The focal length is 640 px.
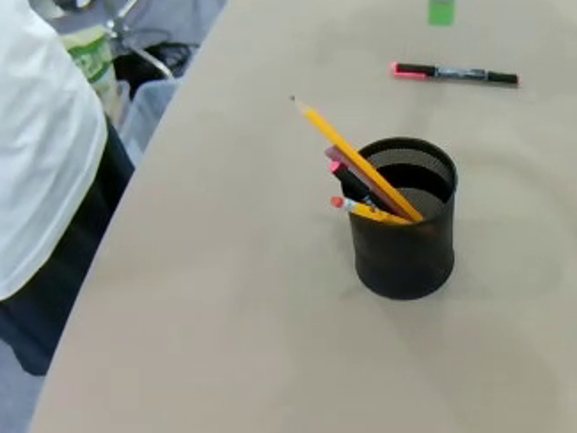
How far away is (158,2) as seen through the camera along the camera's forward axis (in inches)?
110.60

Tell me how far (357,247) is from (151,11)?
2564 mm

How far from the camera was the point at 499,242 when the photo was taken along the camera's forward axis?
52.1 cm

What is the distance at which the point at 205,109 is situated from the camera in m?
0.69

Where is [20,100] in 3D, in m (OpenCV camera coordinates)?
(-0.282, -0.126, 0.633)

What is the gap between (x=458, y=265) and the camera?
20.26 inches

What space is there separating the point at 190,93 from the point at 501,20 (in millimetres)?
365

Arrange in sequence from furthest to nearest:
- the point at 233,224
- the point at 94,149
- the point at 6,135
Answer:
the point at 94,149
the point at 6,135
the point at 233,224

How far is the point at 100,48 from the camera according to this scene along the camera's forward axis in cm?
196.4

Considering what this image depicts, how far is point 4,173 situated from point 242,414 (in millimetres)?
368

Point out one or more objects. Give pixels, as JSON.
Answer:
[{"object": "yellow-orange pencil", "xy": [354, 165]}, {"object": "black mesh pen holder", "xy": [405, 217]}]

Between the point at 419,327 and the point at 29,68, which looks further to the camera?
the point at 29,68

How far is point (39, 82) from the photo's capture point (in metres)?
0.66

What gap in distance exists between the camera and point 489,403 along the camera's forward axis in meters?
0.44

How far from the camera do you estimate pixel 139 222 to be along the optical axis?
1.997 ft

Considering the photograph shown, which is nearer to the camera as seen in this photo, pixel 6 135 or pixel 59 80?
pixel 6 135

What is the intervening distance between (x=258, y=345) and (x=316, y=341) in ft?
0.15

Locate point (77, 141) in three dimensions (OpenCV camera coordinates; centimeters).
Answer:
(-25.0, -9.3, 73.5)
